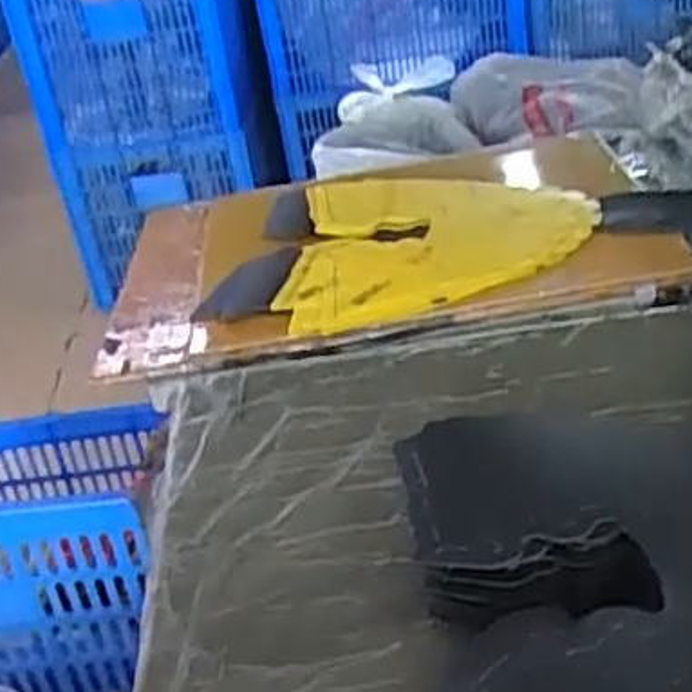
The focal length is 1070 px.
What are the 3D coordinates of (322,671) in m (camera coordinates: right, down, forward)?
(-0.011, 0.156, 0.508)

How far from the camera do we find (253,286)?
2.957 feet

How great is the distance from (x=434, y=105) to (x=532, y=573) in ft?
3.465

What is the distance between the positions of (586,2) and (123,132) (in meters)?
1.068

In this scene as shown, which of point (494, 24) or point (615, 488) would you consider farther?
point (494, 24)

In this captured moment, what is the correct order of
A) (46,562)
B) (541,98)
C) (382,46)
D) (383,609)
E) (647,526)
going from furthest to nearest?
(382,46)
(541,98)
(46,562)
(383,609)
(647,526)

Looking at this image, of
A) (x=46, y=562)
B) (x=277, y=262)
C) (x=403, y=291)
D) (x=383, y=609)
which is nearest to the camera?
(x=383, y=609)

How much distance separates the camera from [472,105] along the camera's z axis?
1.423 metres

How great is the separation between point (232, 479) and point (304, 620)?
126 millimetres

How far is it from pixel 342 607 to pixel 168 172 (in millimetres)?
1916

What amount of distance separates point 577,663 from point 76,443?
3.710 feet

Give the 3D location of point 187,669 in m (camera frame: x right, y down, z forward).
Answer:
(-0.077, 0.156, 0.518)

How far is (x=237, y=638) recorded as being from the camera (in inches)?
20.89

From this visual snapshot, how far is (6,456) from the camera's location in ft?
4.756

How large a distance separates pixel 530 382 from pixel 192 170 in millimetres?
1774

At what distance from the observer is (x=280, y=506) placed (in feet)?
2.033

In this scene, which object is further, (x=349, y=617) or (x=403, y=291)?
(x=403, y=291)

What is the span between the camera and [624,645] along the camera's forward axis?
16.22 inches

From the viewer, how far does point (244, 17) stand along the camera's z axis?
218.5cm

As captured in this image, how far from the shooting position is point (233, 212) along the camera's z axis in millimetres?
1081

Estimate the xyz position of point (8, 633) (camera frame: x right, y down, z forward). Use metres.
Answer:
(-0.321, 0.274, 1.037)

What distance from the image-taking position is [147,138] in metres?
2.299

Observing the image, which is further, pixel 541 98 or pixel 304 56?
pixel 304 56
